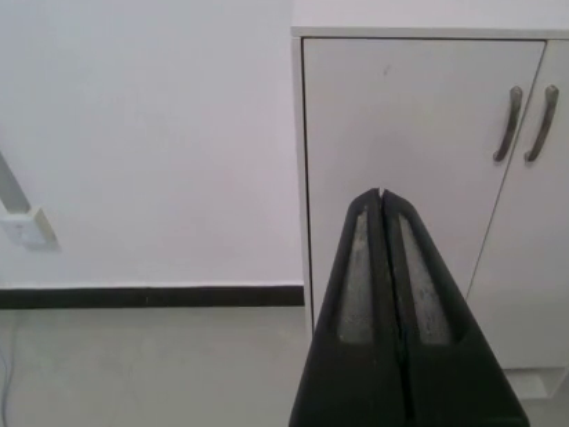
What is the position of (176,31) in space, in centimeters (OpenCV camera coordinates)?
(-14.6, -25.1, 65.2)

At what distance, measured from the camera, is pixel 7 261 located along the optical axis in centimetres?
97.1

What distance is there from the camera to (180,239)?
0.910 m

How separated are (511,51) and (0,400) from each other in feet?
3.386

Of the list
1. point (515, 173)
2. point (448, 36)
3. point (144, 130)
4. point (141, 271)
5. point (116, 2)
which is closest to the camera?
point (448, 36)

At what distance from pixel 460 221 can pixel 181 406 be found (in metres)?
0.638

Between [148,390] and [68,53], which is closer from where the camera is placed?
[68,53]

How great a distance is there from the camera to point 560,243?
53.5 cm

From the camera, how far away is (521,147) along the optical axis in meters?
0.450

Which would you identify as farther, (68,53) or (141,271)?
(141,271)

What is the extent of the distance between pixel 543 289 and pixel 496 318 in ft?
0.283

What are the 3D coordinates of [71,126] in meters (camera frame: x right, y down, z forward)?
(-0.330, -0.136, 0.759)

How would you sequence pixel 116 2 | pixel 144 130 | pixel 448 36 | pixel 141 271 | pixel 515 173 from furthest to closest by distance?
pixel 141 271 > pixel 144 130 > pixel 116 2 > pixel 515 173 > pixel 448 36

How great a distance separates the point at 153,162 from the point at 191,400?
44.9cm

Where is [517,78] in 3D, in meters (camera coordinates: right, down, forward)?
(0.218, -0.128, 0.403)

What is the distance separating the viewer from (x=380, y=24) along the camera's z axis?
0.380 metres

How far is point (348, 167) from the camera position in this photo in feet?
1.551

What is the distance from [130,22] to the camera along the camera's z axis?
2.131 feet

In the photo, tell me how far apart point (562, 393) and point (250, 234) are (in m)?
0.692

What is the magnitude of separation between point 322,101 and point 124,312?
788mm

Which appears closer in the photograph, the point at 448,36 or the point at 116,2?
the point at 448,36

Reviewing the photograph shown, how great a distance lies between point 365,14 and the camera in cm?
39.9

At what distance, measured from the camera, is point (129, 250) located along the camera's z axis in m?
0.936
